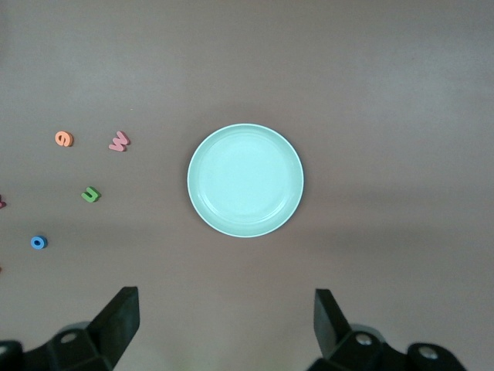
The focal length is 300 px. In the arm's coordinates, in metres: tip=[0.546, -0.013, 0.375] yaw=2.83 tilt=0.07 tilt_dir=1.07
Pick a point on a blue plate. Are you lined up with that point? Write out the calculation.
Blue plate: at (245, 173)
Spot straight below the gripper: (243, 181)
Offset right in the picture ~ 0.004 m
Offset up in the picture ~ 0.015 m
Picture right, in the arm's axes = (cos(yaw), sin(yaw)) = (cos(2.83), sin(2.83)) = (-0.952, 0.307)
Picture up, in the arm's axes = (-sin(yaw), cos(yaw)) = (-0.307, -0.952)
Move = offset right * picture right + offset up * picture up = 0.004 * (-0.952, 0.307) + 0.015 * (-0.307, -0.952) = (-0.008, -0.013) m
Goal = tip + move = (0.546, -0.013) + (-0.008, -0.013) = (0.538, -0.026) m
Distance to move = sqrt((-0.008)**2 + (-0.013)**2) = 0.015 m
Lined up (within 0.02 m)? 0.015 < 0.02, so yes
